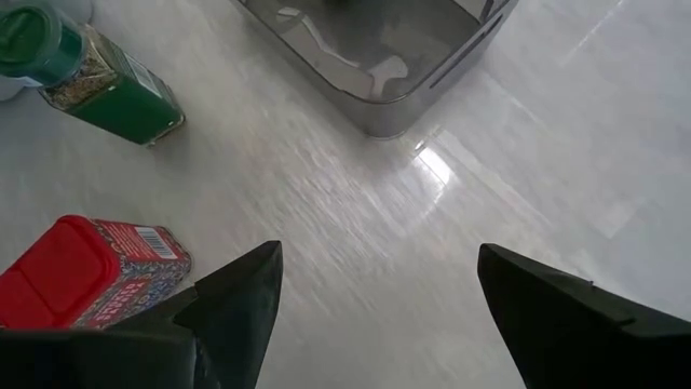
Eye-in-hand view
how far ahead of the gripper tips is the green lid at (x=41, y=44) along its axis
Report lengths in mm. Return JSON.
Answer:
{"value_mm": 97}
vertical distance from gripper axis to the green lid at (x=41, y=44) (end-effector frame) in mm? Return JSON. Use signs: + is up.
Answer:
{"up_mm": 66}
The green lid at (x=41, y=44), left of the hand or right of it? Return JSON.
Answer:
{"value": "left"}
how much the gripper must go left-right, up-down and front-back for touching the green-lidded spice jar at (x=92, y=81) in mm? Return JSON. Use signs: + is right and up and forward.
Answer:
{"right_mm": -159, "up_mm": 48, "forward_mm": 115}
